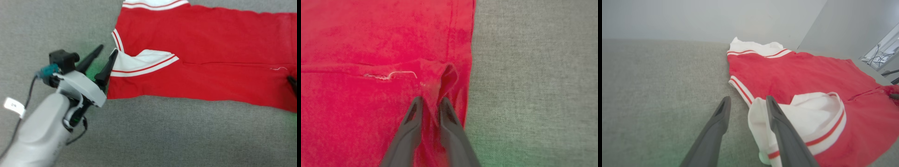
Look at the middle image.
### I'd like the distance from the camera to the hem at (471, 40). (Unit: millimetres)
128 millimetres.

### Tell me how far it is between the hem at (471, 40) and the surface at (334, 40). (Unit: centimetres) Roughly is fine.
12 centimetres.

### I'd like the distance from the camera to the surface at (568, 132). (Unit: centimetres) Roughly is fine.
11 centimetres.

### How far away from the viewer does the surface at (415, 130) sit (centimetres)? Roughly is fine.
7 centimetres.

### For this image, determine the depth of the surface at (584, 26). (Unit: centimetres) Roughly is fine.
13 centimetres.

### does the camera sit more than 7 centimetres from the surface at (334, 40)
Yes.

